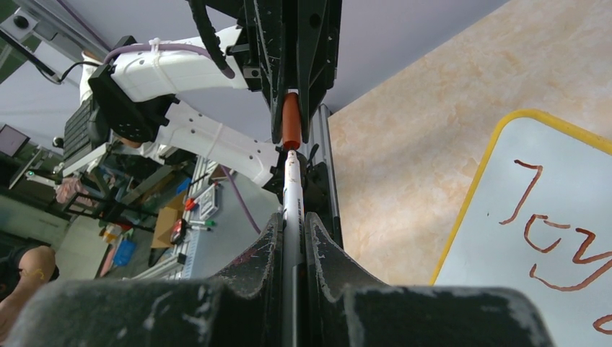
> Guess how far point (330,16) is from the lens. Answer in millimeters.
Roughly 224 mm.
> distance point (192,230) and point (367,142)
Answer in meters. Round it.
~0.60 m
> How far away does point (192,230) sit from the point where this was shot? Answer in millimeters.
939 mm or so.
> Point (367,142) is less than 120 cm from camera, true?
yes
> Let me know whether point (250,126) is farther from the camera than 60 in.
no
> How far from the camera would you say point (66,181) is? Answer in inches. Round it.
I'd say 104 in.
